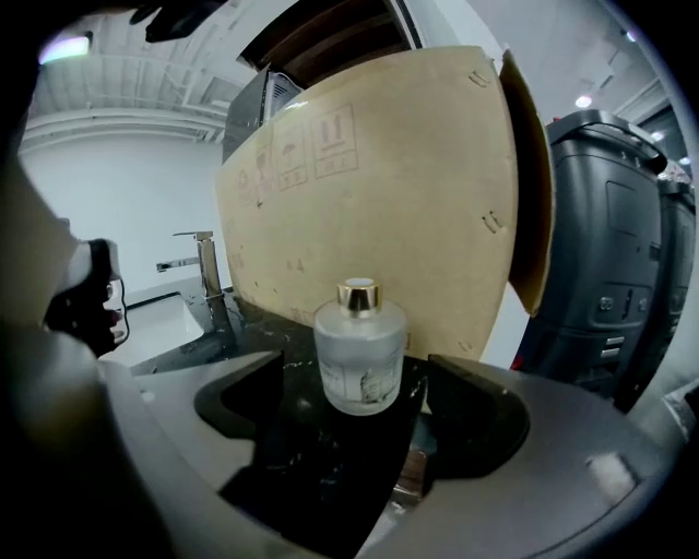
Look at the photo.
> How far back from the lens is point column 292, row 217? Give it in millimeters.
Somewhere near 193 mm.
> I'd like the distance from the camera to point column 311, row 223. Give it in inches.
Roughly 7.2 in from the viewpoint.
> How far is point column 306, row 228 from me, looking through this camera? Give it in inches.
Depth: 7.4 in.
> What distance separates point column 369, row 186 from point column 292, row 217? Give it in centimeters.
I get 10.6 cm.
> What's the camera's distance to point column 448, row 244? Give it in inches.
I'd say 5.0 in.
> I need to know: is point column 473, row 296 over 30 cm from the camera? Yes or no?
no
